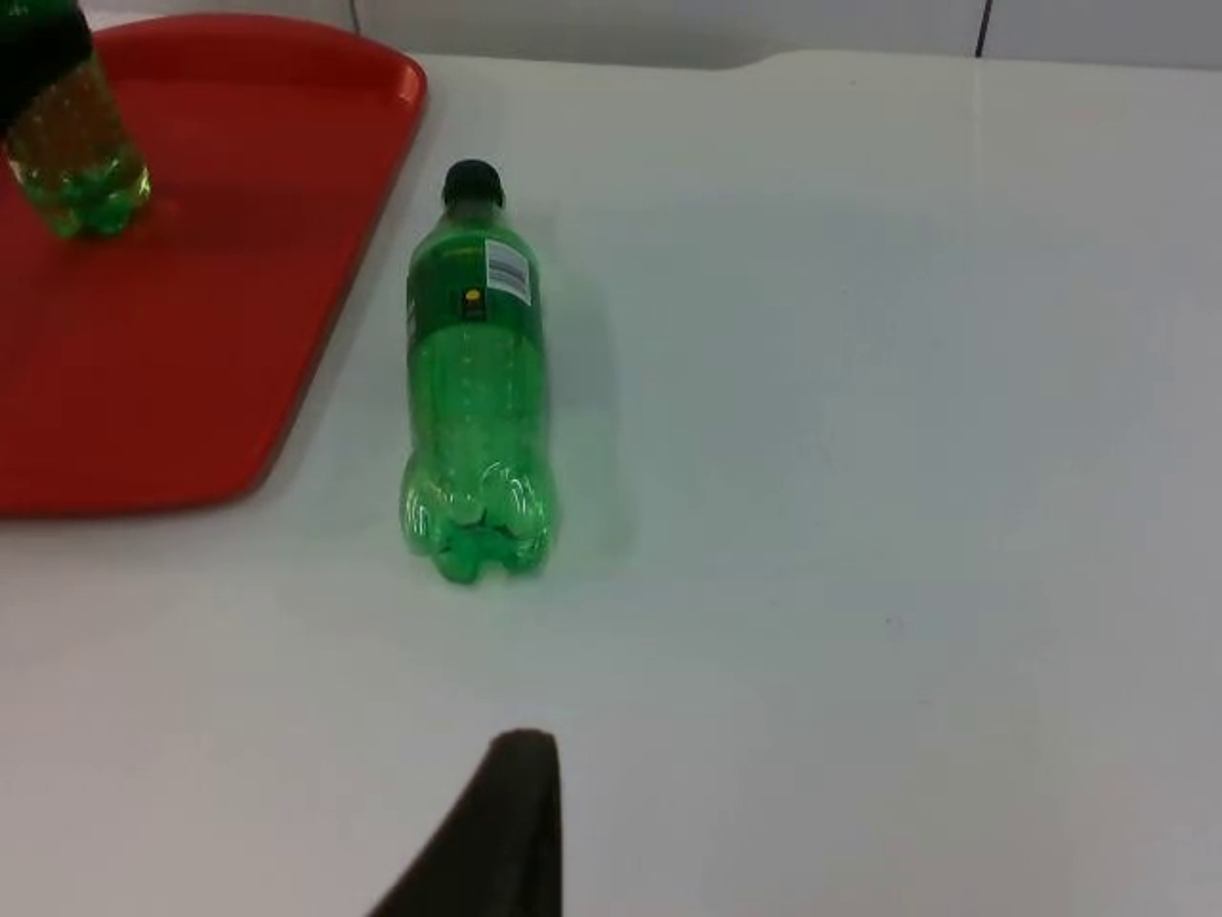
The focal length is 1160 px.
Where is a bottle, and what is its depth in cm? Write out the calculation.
Location: (478, 501)
Edges: (409, 371), (545, 371)
Span in pixels = 545 - 409 = 136 px
True span ≈ 5.7 cm
Depth = focal length * true span / span in pixels = 1160 * 5.7 / 136 = 48.6 cm
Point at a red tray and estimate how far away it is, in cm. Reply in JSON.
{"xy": [163, 344], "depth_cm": 57.5}
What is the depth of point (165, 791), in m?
0.423
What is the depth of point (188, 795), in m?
0.421
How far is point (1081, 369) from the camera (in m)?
0.539
